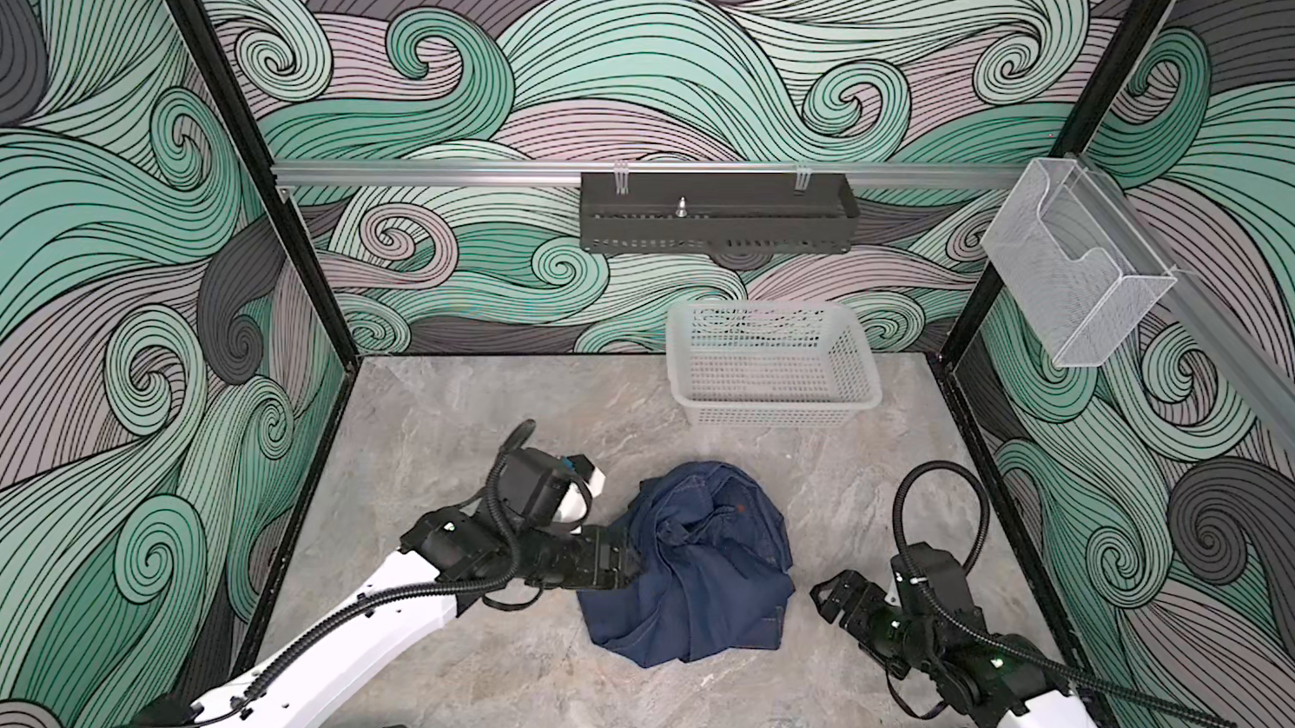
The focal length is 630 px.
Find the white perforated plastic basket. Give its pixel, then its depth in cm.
(732, 362), 123.9 cm
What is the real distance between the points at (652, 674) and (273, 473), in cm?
68.0
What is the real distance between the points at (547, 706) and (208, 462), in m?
0.567
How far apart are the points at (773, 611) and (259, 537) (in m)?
0.784
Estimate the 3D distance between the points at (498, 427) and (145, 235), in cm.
57.1
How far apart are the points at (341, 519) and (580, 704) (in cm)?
48.2
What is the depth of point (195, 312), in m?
0.840
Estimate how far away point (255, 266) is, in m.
0.981
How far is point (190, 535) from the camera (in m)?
0.829
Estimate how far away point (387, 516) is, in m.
1.018
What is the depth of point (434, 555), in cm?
53.0
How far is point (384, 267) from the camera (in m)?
1.138
